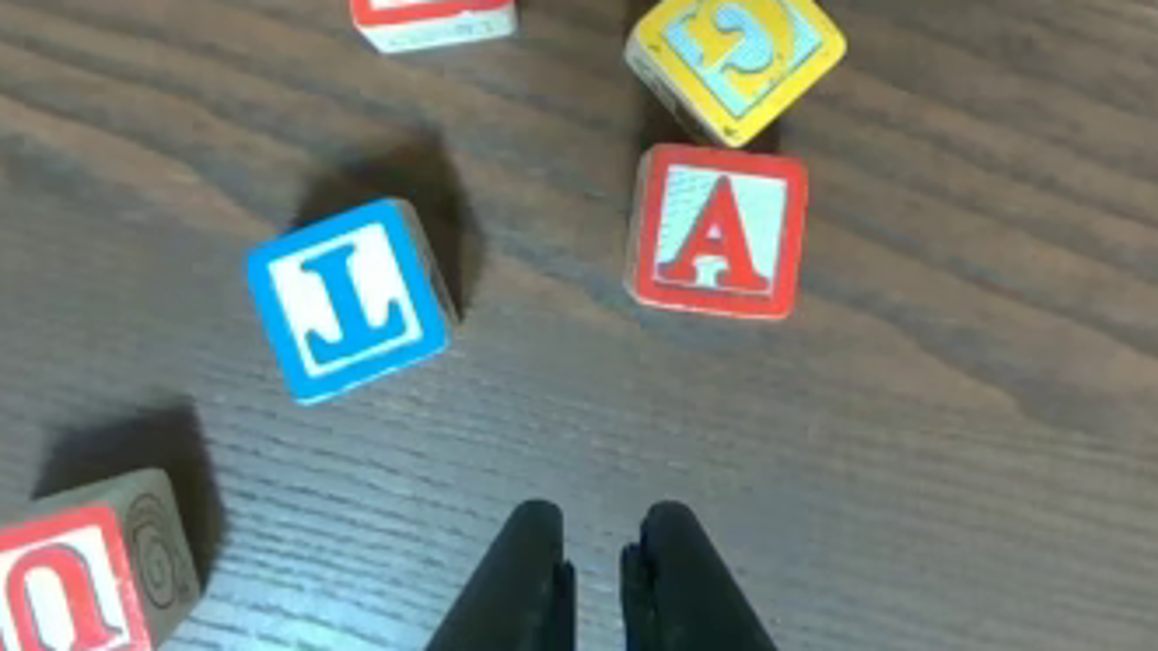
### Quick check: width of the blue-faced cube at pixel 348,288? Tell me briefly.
3.3 cm, roughly.

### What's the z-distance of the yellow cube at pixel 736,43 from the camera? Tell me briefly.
21.3 cm or so.

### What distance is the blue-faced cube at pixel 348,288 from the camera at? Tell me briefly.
It's roughly 20.9 cm from the lens.

